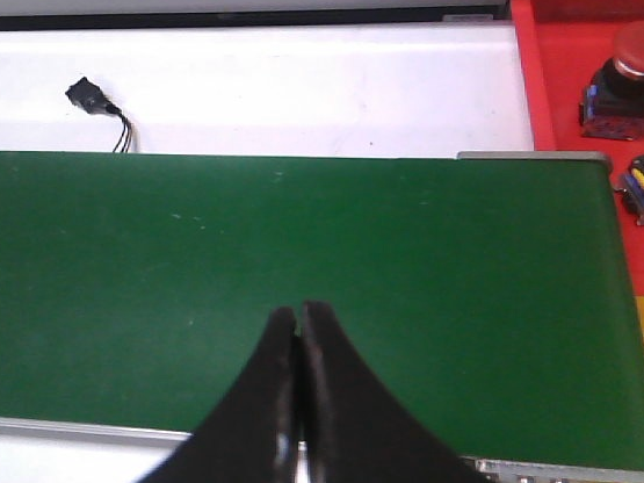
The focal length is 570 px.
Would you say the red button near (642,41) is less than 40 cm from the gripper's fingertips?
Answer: yes
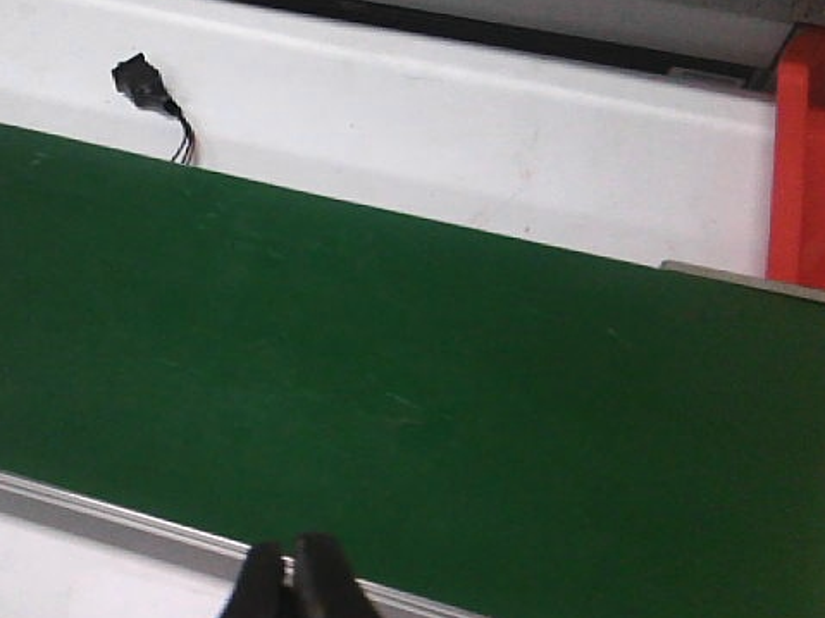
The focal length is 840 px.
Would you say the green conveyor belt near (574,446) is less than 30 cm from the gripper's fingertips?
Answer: yes
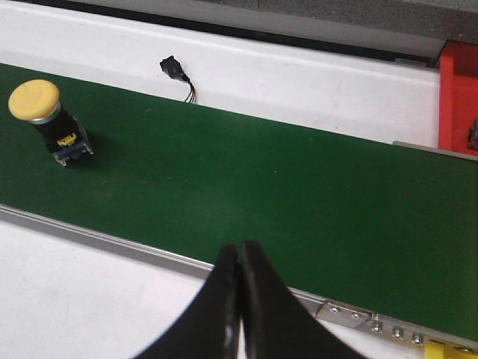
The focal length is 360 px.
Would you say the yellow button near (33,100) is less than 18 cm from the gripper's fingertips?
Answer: no
